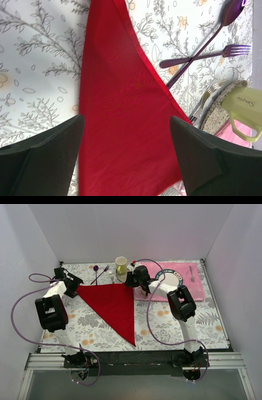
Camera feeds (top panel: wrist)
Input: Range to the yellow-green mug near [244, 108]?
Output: 327 mm.
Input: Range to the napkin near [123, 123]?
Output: 244 mm.
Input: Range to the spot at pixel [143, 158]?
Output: 316 mm.
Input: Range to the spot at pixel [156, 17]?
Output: 196 mm.
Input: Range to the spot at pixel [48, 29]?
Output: 145 mm.
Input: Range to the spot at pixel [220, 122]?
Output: 428 mm.
